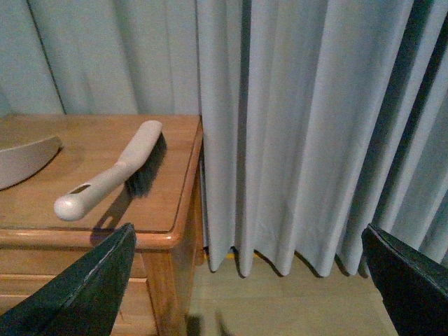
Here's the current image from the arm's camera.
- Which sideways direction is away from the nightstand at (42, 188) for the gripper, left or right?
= right
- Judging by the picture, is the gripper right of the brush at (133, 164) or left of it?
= right
